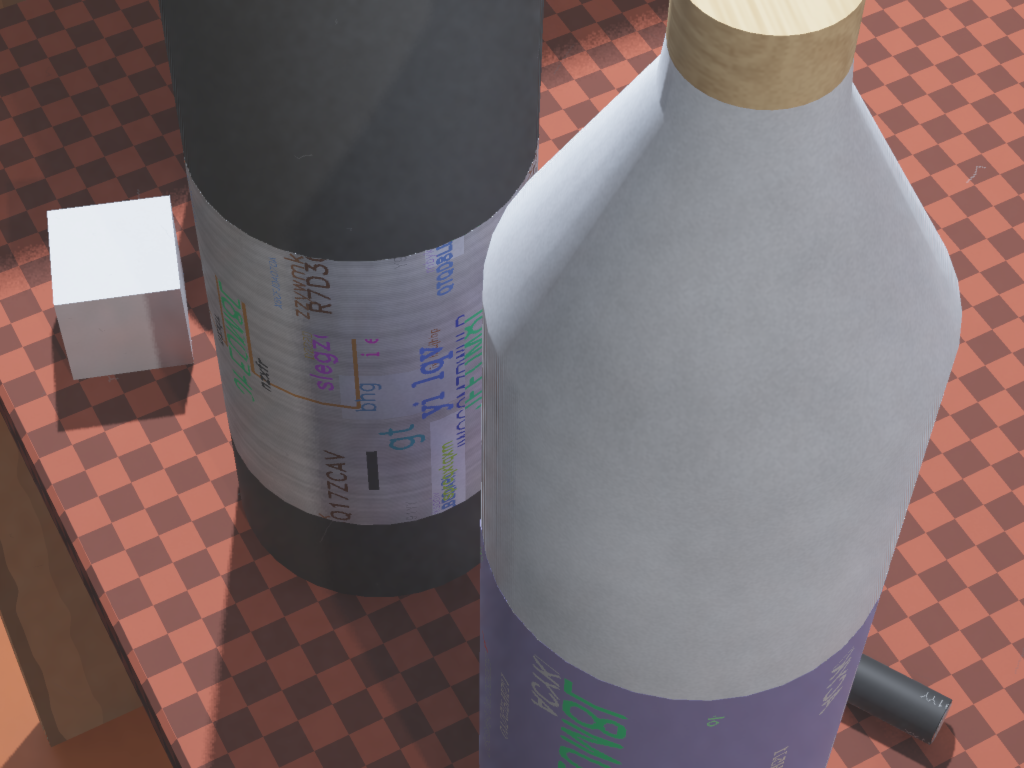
Length of the straight line joining pixel column 544, row 390 and the block at column 119, row 287?
A. 56.4 cm
B. 29.5 cm
C. 107.9 cm
B
camera to the block at column 119, row 287 distance pls
A. 62.3 cm
B. 34.5 cm
A
Tell me the distance between the camera and pixel column 941, row 575.
A. 606.6 cm
B. 131.4 cm
C. 282.4 cm
D. 61.2 cm
D
Depth check: which is nearer the camera, pixel column 198, row 317 or pixel column 544, row 390?
A. pixel column 544, row 390
B. pixel column 198, row 317
A
Depth reading at pixel column 284, row 350?
A. 24.9 cm
B. 51.4 cm
C. 12.1 cm
D. 5.8 cm
B
Determine whether pixel column 808, row 542 is positioned farther from the camera than pixel column 844, row 730.
A. Yes
B. No
B
At what distance from the camera does pixel column 545, row 566 appear?
A. 113.1 cm
B. 191.0 cm
C. 66.9 cm
D. 39.6 cm
D
